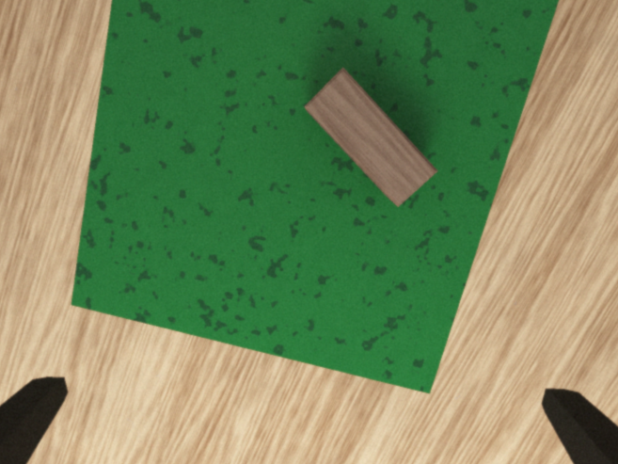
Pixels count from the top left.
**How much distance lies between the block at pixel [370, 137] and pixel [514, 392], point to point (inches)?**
7.9 inches

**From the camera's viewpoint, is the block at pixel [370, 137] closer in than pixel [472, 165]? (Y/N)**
Y

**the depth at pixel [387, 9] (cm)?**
25.7 centimetres

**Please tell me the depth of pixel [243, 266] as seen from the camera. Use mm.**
290 millimetres

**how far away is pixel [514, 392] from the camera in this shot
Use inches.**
11.8 inches

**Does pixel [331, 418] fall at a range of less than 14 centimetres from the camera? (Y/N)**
N

